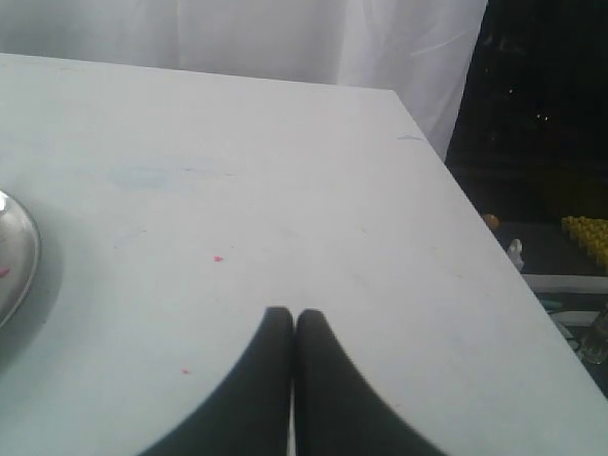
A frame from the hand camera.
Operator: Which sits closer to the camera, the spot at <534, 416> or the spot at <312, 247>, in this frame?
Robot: the spot at <534, 416>
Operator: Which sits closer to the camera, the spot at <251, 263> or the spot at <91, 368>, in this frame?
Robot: the spot at <91, 368>
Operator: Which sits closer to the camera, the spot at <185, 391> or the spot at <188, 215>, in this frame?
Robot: the spot at <185, 391>
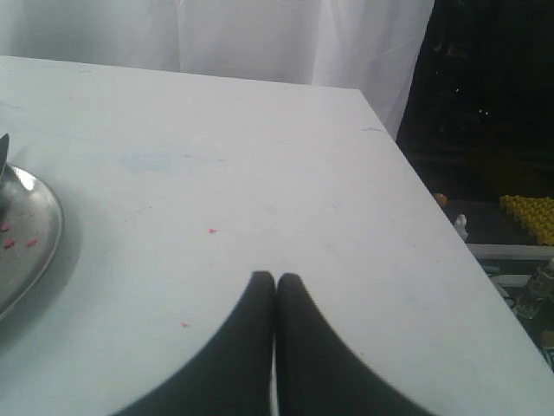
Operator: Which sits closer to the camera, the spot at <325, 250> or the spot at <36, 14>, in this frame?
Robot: the spot at <325, 250>
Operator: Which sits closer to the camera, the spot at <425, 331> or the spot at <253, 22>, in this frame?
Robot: the spot at <425, 331>
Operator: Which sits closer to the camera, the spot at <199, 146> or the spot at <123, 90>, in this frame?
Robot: the spot at <199, 146>
